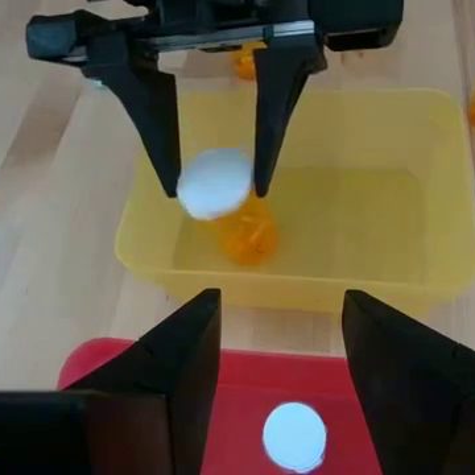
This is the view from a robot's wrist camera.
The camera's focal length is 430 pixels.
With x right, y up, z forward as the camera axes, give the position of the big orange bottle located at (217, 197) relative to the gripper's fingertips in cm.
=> (-2.4, 4.4, 12.5)
